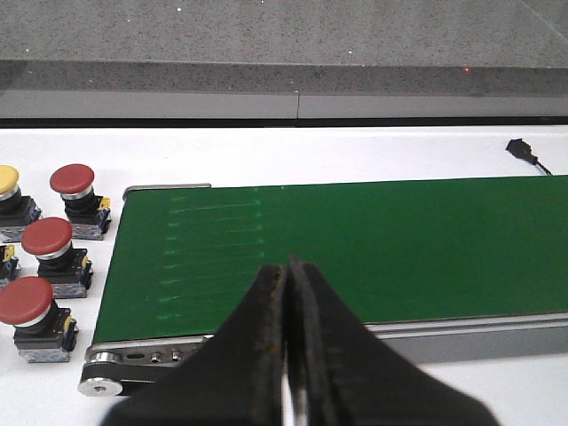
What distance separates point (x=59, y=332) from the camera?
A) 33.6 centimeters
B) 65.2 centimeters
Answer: A
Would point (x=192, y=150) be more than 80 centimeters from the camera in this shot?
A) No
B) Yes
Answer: A
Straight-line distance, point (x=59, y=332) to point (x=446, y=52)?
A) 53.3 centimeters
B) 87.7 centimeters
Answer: A
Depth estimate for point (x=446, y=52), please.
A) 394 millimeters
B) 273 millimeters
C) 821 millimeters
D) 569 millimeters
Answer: D
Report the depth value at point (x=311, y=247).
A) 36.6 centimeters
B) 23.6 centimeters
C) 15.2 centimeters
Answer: A
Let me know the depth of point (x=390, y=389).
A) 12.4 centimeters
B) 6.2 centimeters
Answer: B
